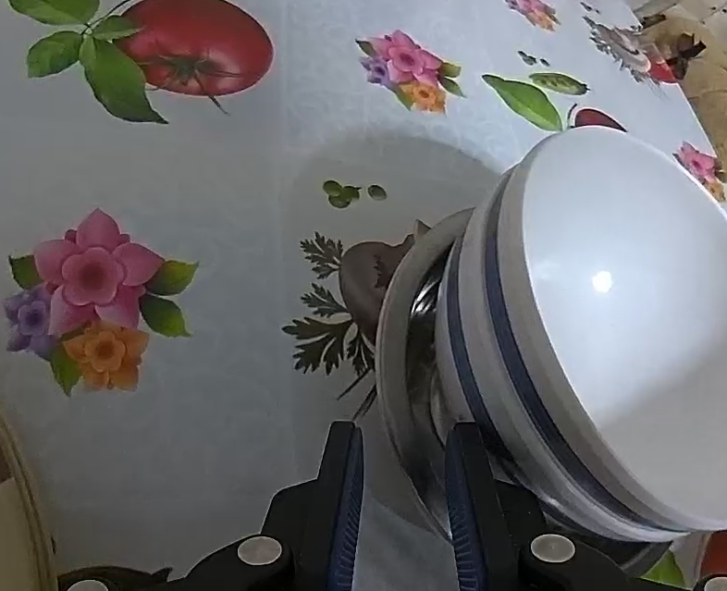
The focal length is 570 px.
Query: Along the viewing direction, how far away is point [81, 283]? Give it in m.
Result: 0.156 metres
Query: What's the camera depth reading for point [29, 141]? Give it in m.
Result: 0.165 metres
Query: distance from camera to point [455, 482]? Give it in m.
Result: 0.101 metres
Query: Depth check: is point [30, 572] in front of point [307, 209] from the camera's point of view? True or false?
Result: true
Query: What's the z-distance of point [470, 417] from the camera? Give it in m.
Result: 0.122 metres
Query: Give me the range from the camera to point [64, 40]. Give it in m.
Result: 0.187 metres
